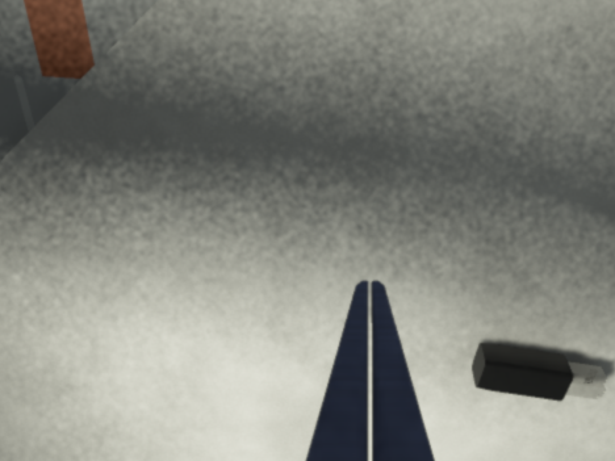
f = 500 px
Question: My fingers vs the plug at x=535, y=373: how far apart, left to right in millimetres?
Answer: 63 to the right

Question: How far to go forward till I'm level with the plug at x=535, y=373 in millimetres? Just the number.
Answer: 33

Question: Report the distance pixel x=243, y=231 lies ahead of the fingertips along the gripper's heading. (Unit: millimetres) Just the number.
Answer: 61

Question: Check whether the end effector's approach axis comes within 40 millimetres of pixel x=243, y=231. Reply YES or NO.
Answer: NO.

